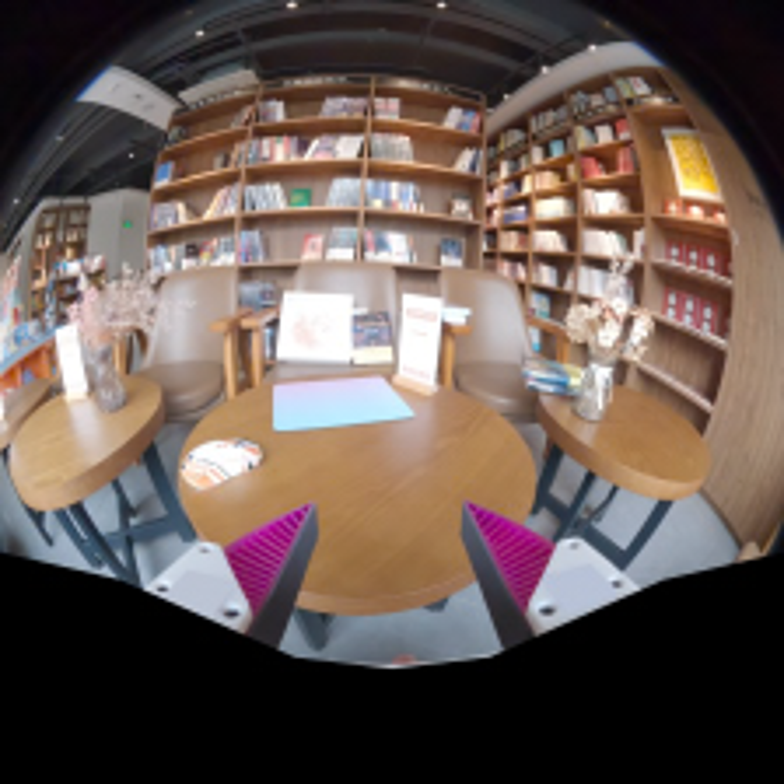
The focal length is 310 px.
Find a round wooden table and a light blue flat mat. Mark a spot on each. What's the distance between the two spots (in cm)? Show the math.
Round wooden table: pixel (404, 474), depth ≈ 42.5 cm
Light blue flat mat: pixel (341, 404), depth ≈ 60.5 cm
Gap in the image plane ≈ 15.0 cm
Depth gap = 60.5 − 42.5 = 18.0 cm
Straight-line distance = √(gap in the image plane² + depth gap²) = √(15.0² + 18.0²) = 23.4 cm
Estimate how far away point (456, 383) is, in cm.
111.0
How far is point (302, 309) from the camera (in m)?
1.139
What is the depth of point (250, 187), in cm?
157.7
